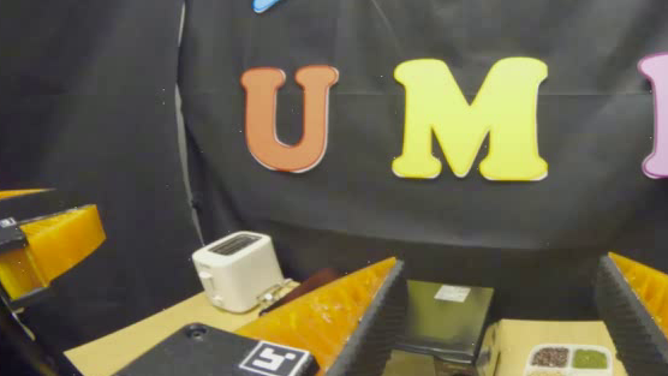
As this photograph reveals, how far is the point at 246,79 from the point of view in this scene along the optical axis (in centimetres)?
99.0

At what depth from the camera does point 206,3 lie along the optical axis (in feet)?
3.193

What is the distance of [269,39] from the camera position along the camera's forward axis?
3.084 feet

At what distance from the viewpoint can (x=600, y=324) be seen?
2.038 feet

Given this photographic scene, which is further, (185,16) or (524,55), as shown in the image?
(185,16)

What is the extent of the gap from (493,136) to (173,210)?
0.835 m

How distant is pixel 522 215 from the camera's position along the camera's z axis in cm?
74.2

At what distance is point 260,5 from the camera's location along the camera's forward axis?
91.3cm

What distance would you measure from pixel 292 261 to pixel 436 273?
403 mm

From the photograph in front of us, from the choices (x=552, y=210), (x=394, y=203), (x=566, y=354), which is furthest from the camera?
(x=394, y=203)

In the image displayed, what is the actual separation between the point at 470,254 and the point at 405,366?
410 mm

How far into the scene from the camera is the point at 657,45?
1.662ft

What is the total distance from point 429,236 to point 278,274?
41.2 centimetres

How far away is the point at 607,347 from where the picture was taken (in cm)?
54.5

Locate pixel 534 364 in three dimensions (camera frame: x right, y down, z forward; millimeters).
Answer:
(314, 390, 577)

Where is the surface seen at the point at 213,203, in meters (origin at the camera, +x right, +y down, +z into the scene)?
(-0.390, 0.070, 1.189)

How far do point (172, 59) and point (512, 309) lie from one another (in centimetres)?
109.4

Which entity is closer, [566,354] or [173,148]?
[566,354]

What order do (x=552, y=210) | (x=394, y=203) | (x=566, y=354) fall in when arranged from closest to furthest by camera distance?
1. (x=566, y=354)
2. (x=552, y=210)
3. (x=394, y=203)

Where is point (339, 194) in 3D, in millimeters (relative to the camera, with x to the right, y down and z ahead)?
(12, 16, 928)

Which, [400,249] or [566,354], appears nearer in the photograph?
[566,354]

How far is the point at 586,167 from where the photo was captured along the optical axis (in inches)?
25.44

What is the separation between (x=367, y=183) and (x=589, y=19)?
64.5 cm
